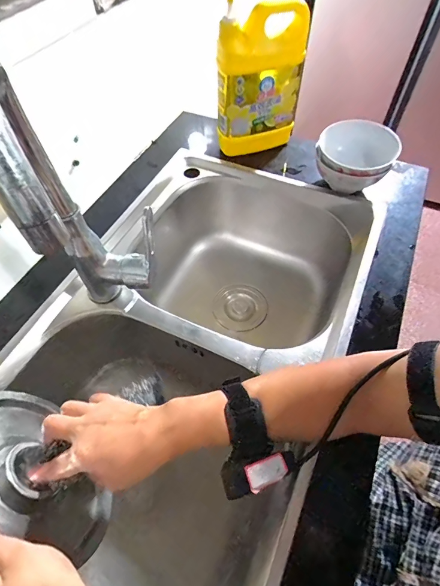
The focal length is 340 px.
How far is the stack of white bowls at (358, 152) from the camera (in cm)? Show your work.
Edges: (315, 150), (401, 150)
Real span ≈ 14.1 cm
Span in the image = 401 - 315 = 86 px
Depth = focal length · real span / span in the image = 340 · 14.1 / 86 = 55.7 cm
